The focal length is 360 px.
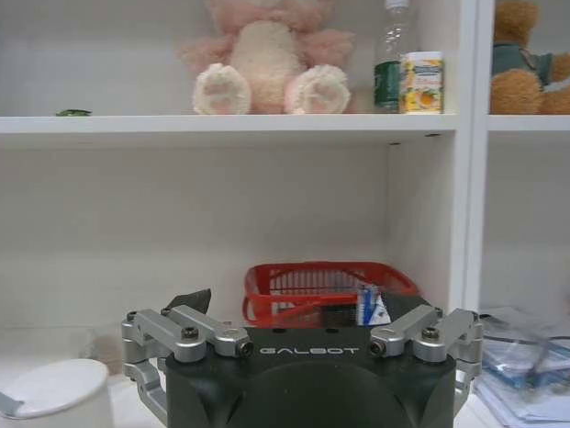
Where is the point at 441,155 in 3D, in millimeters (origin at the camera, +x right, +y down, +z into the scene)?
(197, -74, 456)

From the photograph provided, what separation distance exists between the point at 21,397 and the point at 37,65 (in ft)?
1.815

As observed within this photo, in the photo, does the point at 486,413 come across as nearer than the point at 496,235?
Yes

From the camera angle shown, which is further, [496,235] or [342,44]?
[496,235]

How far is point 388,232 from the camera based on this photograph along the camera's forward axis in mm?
652

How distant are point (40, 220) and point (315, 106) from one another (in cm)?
53.9

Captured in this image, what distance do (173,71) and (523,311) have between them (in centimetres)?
78.0

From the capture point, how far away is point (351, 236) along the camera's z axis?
2.195ft

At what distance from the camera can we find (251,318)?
61.9 centimetres

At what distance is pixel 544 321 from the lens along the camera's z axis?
68.7 cm

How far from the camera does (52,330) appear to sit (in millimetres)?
645

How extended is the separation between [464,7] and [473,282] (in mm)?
318

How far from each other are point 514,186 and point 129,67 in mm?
728

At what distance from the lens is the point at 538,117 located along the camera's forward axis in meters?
0.419

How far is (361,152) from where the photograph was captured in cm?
65.2

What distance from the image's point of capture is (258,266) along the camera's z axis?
64.0 cm

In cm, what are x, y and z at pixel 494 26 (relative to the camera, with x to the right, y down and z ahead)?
(31.5, -28.3, 54.1)

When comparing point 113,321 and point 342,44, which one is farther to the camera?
point 113,321

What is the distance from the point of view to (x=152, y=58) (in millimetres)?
612

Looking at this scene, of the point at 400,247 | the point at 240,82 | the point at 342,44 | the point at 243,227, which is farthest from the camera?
the point at 243,227

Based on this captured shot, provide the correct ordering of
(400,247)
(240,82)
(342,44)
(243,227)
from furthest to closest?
(243,227) > (400,247) > (342,44) > (240,82)

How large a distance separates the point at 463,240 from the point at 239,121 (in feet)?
0.984

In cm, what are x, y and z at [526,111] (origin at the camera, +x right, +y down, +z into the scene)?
(28.9, -12.3, 43.1)
